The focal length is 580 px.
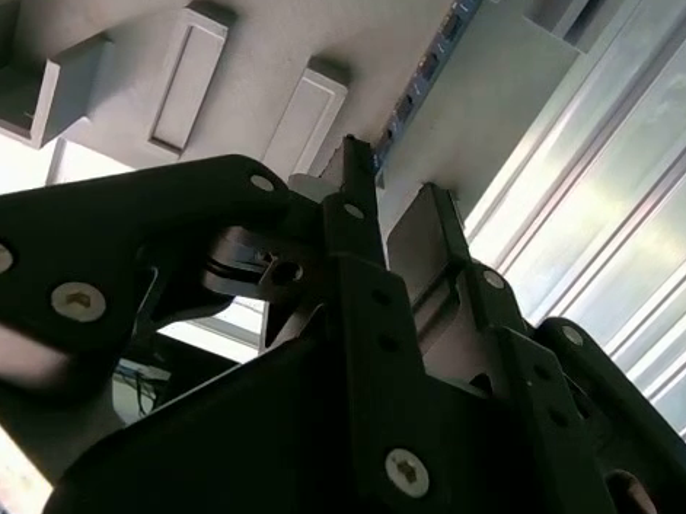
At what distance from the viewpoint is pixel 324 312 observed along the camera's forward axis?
0.316 ft

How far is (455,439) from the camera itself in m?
0.083

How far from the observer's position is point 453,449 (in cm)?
8.1

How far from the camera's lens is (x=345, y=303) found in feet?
0.295

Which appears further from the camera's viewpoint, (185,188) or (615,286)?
(615,286)

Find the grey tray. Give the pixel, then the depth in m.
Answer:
(190, 82), 0.211 m

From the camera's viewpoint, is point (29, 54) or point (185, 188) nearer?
point (185, 188)

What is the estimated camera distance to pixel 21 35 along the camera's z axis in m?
0.212

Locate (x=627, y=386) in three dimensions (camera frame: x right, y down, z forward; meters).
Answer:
(0.056, 0.026, 0.115)

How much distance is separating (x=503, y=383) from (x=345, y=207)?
4.9cm

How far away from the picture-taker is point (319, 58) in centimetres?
21.4

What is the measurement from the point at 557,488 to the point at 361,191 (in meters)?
0.077

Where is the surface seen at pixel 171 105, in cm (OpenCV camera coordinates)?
(-6.5, -5.7, 21.6)

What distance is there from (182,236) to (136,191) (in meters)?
0.011

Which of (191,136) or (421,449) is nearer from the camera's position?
(421,449)

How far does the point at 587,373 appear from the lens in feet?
0.376

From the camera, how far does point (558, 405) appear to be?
9.1 cm

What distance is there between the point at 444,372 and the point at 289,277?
3.7 centimetres
